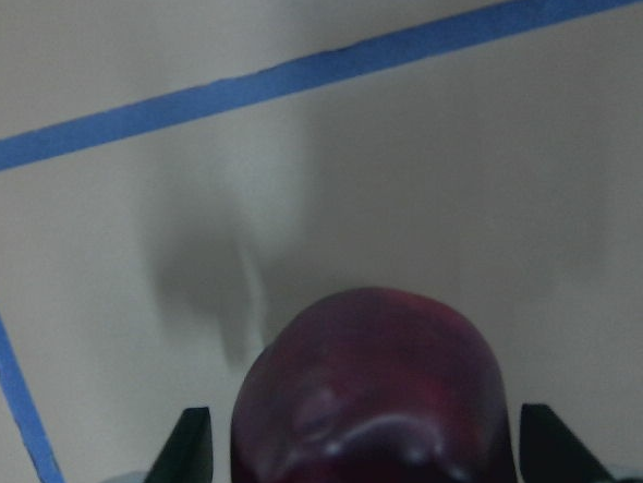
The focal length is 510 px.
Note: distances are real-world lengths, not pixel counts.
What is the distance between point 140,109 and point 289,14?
0.183 feet

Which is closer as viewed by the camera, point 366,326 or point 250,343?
point 366,326

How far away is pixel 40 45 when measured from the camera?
0.514 feet

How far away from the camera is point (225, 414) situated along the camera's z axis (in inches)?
7.29

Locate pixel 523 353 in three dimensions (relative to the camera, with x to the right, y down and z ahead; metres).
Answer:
(0.069, 0.039, 0.174)

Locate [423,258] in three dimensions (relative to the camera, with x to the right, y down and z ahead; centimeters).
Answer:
(3.4, 0.6, 16.8)

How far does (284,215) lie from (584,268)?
0.329 feet

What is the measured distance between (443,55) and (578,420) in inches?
5.27

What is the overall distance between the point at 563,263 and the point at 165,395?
5.74 inches

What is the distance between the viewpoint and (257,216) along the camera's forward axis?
6.62 inches

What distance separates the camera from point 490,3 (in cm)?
15.0

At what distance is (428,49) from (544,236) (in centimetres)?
7.0

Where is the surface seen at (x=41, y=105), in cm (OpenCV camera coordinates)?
(-8.9, -4.4, 16.1)

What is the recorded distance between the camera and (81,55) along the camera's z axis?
157 mm

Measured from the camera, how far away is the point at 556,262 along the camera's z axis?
0.166 meters

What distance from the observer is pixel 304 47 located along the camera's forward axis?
15.5 centimetres

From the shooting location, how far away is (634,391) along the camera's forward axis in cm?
17.5

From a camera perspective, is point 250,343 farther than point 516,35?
Yes

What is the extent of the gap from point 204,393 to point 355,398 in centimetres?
7.2

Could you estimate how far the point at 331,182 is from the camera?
0.539ft
